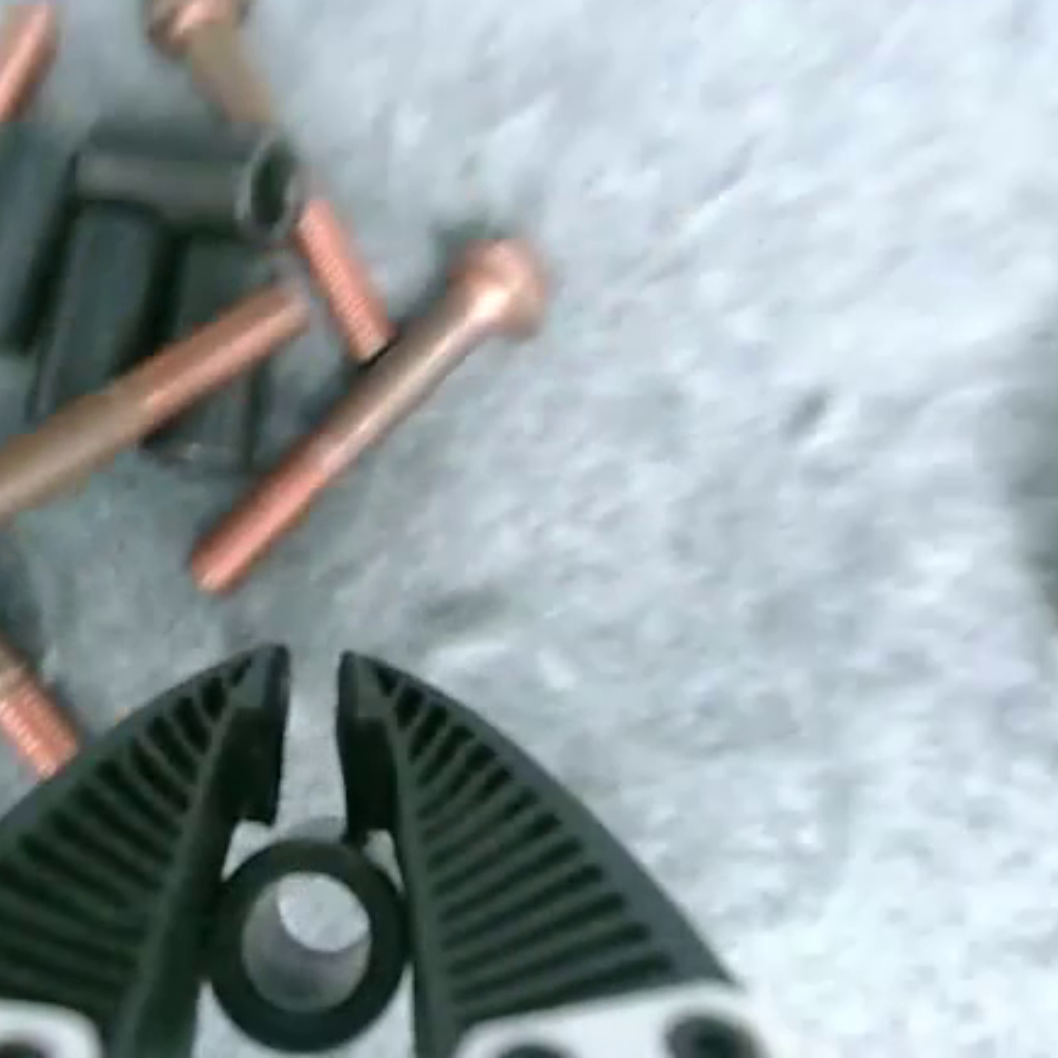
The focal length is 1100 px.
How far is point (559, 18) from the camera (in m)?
0.199
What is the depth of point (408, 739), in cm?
11.0
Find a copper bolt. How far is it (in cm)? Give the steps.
Location: (498, 291)
Edges: (228, 588), (533, 255)
Size in pixels = sqrt((533 - 228)^2 + (588 - 255)^2) = 452 px
Physical size: about 7.4 cm
Distance = focal length * physical size / size in pixels = 1100 * 7.4 / 452 = 18.0 cm
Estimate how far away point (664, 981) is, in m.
0.080
